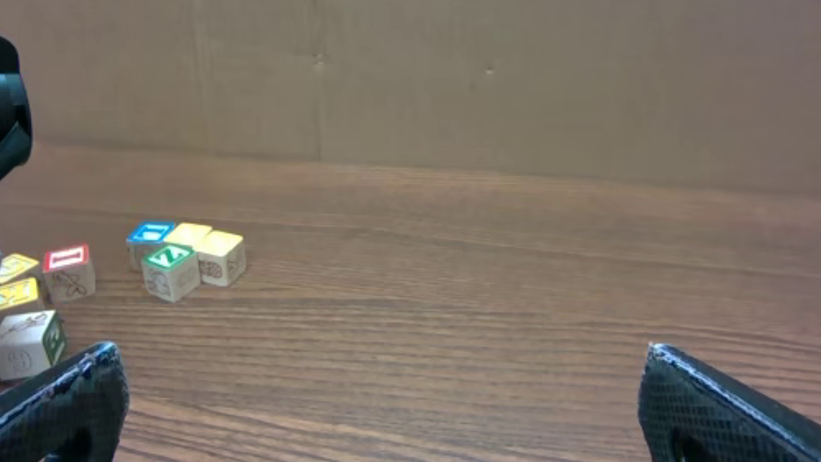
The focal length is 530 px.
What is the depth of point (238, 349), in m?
0.361
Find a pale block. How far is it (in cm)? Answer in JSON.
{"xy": [28, 342], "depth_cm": 32.5}
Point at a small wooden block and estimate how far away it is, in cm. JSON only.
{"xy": [171, 263], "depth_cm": 39.8}
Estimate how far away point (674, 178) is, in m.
0.582
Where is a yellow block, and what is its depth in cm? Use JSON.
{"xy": [17, 293], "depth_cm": 36.6}
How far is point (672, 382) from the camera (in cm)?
8.5
